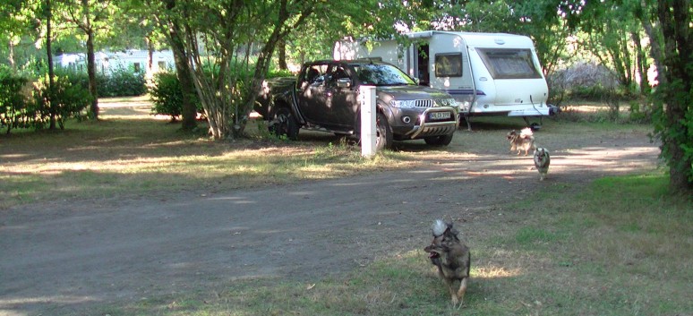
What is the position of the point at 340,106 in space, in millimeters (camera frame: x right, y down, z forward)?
(-120, -1073, 14305)

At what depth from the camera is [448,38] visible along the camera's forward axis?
1905cm

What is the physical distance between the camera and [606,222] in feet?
24.2

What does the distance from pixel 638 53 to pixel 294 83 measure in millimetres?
16970

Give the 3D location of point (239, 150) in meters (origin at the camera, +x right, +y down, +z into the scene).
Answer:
(-2.13, -0.14, 13.77)

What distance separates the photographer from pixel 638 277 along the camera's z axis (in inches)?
222

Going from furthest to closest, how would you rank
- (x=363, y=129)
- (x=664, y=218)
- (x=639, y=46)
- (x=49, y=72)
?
(x=639, y=46), (x=49, y=72), (x=363, y=129), (x=664, y=218)

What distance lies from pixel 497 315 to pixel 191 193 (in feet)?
18.7

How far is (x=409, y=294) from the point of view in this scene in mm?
5336

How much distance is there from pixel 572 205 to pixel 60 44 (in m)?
36.9

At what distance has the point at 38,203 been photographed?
887cm

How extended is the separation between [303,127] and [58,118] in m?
7.20

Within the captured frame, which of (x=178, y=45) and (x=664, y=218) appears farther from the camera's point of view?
(x=178, y=45)

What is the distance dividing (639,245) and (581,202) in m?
2.03

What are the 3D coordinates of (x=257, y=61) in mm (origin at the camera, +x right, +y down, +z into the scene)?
(-1972, -2140, 15328)

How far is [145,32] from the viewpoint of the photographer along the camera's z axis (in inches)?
576

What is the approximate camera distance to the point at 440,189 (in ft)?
31.9

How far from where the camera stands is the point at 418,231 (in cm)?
730

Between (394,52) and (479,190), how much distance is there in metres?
11.3

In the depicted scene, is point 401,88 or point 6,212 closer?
point 6,212

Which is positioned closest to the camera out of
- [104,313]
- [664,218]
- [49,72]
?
[104,313]

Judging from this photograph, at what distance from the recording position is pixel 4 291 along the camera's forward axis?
5.46 meters

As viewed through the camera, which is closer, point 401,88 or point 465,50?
point 401,88
